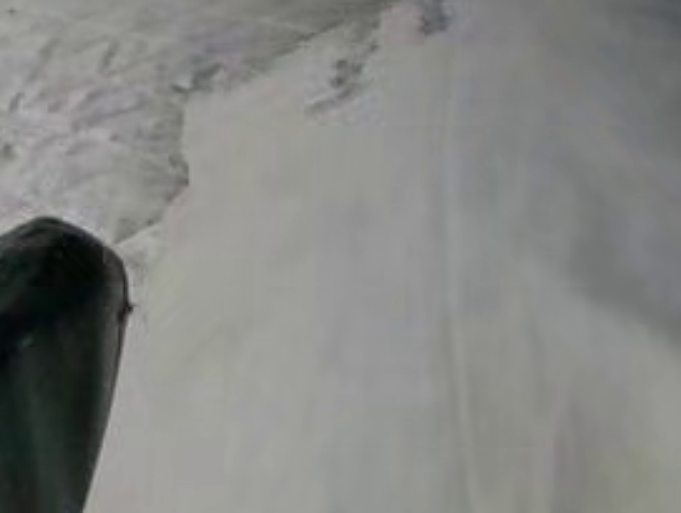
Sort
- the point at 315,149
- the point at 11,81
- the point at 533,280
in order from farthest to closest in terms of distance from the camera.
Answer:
the point at 11,81 > the point at 315,149 > the point at 533,280

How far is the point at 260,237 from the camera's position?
38.0 cm

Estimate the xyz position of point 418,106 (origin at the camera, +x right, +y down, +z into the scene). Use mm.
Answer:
(31, -58, 399)

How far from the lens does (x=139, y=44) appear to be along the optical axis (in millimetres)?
1033

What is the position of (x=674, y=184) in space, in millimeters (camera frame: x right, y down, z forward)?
(104, -22, 313)

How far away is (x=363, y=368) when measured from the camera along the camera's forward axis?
0.285 meters

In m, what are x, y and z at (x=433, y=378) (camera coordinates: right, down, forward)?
(0.025, 0.032, 0.270)

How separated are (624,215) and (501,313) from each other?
0.055 metres

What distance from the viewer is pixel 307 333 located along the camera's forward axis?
0.310m

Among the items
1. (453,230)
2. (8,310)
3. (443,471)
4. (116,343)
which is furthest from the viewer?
(453,230)

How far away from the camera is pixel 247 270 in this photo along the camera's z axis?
36.7cm

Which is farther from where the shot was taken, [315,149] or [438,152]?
[315,149]

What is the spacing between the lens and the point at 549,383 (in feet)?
0.829

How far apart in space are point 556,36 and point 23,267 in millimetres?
378

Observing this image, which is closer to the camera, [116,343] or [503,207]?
[116,343]

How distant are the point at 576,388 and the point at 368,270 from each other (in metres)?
0.091

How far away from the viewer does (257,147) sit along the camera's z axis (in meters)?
0.462

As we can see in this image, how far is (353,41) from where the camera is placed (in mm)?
511

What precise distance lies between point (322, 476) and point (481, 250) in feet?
0.274

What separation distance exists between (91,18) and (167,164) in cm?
41.7

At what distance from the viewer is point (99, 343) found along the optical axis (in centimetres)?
9.6

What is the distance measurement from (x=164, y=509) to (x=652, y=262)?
0.507 ft
